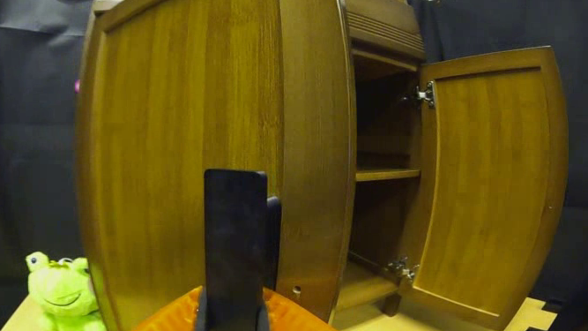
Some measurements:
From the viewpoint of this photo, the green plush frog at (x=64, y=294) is 26.4 cm away.
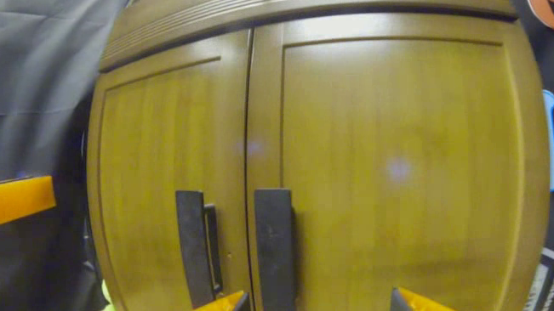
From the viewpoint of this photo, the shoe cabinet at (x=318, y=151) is 22.7 cm away.
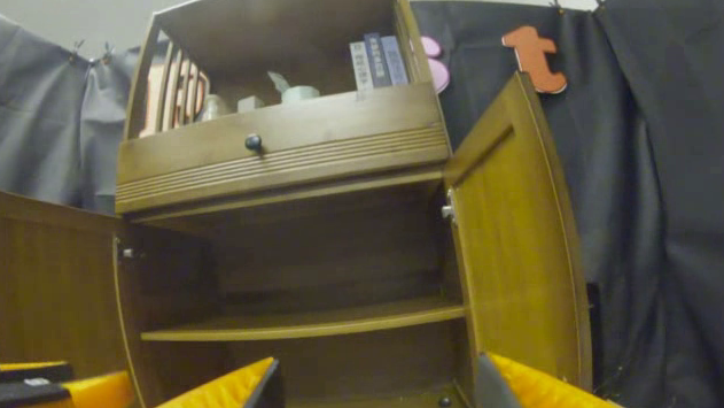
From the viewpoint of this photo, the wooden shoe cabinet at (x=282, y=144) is 52.5 cm away.
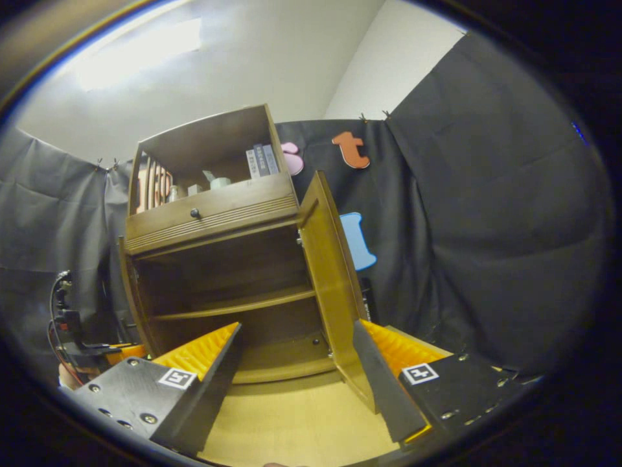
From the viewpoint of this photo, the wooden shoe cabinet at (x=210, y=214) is 51.4 cm away.
